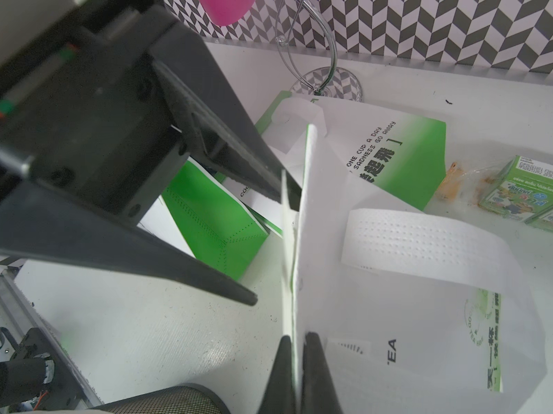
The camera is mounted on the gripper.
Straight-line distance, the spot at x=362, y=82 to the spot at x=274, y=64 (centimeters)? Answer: 20.4 cm
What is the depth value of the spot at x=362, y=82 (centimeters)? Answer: 43.0 cm
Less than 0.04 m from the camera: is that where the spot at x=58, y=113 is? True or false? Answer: false
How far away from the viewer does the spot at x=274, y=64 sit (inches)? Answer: 20.7 in
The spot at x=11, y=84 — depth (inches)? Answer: 2.7 in
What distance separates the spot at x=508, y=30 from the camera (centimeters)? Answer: 29.7 cm
